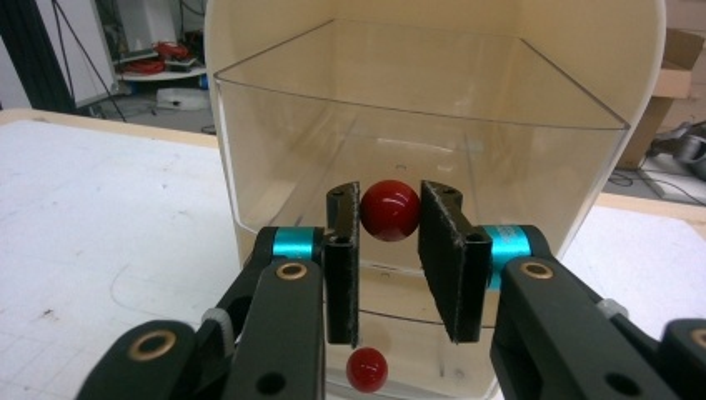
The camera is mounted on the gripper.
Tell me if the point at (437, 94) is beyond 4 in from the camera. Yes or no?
yes
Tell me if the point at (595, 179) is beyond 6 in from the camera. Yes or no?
no
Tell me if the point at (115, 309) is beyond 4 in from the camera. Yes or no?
yes
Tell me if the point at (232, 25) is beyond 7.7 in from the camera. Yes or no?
no
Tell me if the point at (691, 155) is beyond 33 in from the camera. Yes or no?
yes
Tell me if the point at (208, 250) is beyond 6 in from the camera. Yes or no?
yes
